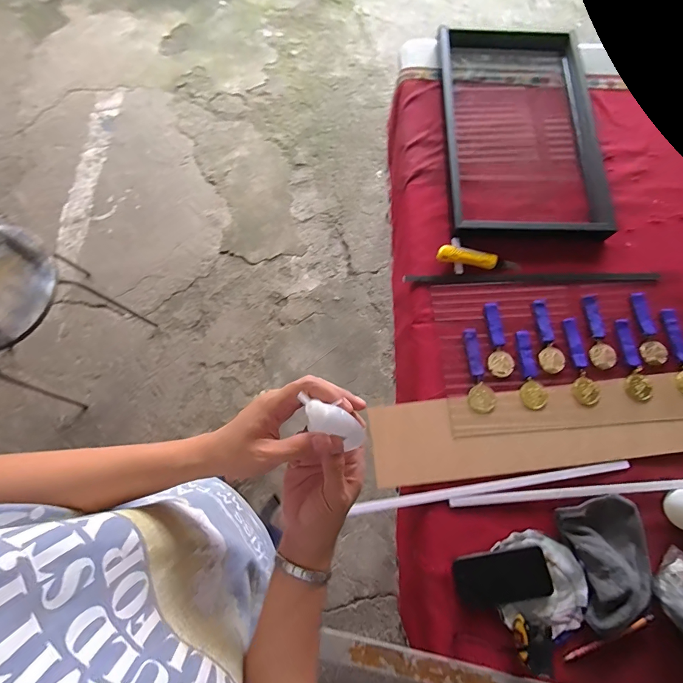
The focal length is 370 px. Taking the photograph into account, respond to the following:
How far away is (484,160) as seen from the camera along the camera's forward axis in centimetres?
87.9

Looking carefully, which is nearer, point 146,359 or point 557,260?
point 557,260

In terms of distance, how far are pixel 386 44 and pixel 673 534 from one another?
7.797ft

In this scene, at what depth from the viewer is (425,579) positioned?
0.639 m

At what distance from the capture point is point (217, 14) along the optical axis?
1995mm

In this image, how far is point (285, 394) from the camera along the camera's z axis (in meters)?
0.346

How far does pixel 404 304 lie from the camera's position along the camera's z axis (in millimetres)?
816

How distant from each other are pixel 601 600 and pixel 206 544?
24.42 inches

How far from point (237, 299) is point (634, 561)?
1394mm

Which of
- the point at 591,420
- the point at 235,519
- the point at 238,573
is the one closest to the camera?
the point at 238,573

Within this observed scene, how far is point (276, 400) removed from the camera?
0.346 metres

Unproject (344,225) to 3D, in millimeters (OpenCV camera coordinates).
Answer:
(12, -511, 1647)

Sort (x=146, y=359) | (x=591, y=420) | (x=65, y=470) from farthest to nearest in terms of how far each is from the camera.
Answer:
(x=146, y=359) > (x=591, y=420) > (x=65, y=470)

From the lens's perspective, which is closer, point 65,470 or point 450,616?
point 65,470

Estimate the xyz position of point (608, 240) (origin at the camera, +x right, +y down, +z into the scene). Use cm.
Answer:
(58.6, -22.2, 82.3)

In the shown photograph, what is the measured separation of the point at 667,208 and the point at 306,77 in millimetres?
1725

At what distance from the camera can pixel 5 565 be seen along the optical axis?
227 millimetres

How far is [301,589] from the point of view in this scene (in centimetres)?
35.8

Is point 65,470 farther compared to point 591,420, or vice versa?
point 591,420

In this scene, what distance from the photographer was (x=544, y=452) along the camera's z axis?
0.680 m

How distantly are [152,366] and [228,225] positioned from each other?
2.201ft

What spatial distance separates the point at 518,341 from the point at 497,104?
24.48 inches

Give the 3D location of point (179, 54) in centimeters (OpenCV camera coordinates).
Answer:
(-82.8, -146.9, 191.7)
